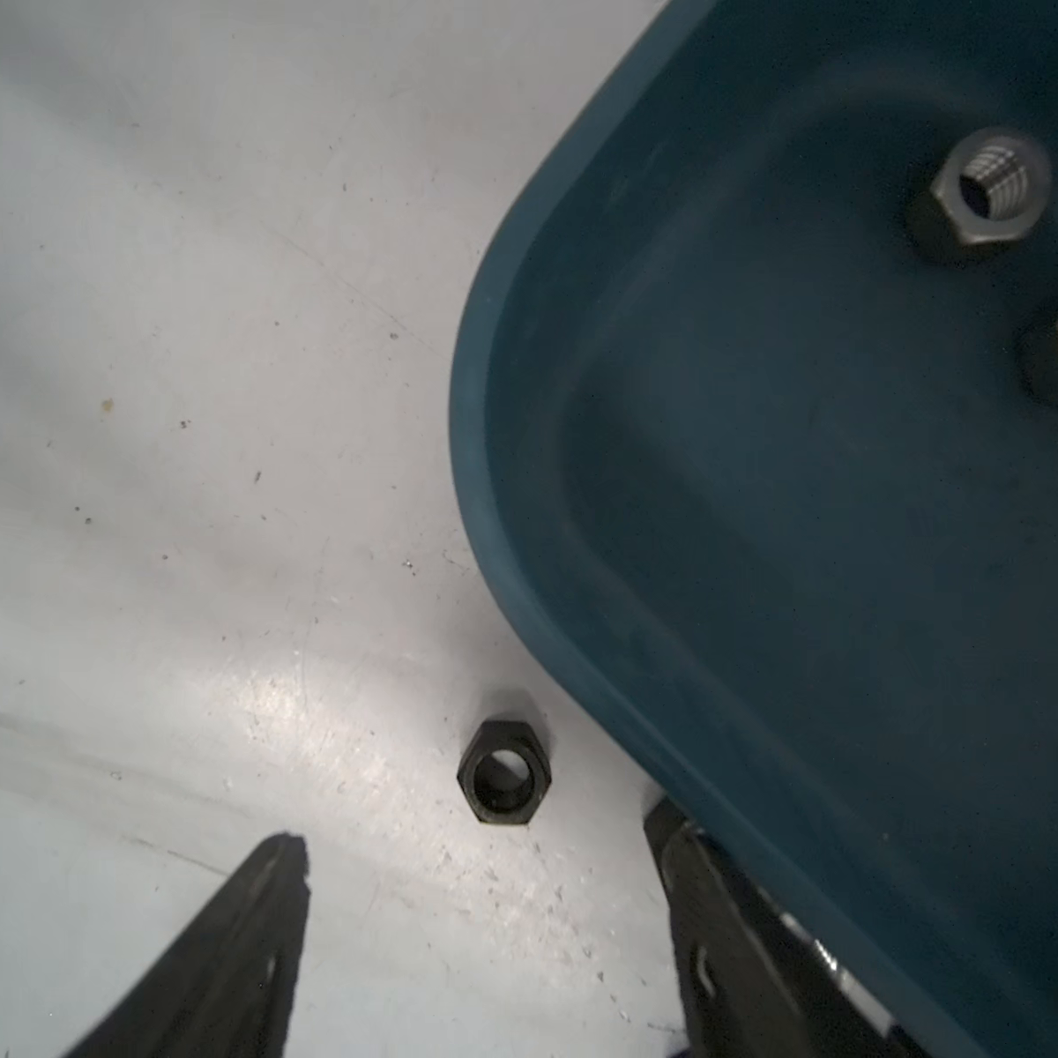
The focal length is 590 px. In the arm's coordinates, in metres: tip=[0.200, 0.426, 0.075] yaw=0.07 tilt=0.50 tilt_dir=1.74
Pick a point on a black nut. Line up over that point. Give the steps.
Black nut: at (507, 769)
Going straight down, the gripper lands at: (504, 760)
Error right in the picture ~ 0.001 m
Error up in the picture ~ -0.004 m
Picture right, in the arm's axes = (cos(yaw), sin(yaw)) = (cos(0.07), sin(0.07)) = (0.998, 0.070)
Picture up, in the arm's axes = (-sin(yaw), cos(yaw)) = (-0.070, 0.998)
Move = error right * picture right + error up * picture up = 0.001 * (0.998, 0.070) + (-0.004) * (-0.070, 0.998) = (0.001, -0.004) m
New position = tip + move = (0.200, 0.426) + (0.001, -0.004) = (0.201, 0.422) m
Length of the move = sqrt(0.001**2 + (-0.004)**2) = 0.004 m
Lined up before moving (within 0.02 m)? 0.004 < 0.02, so yes
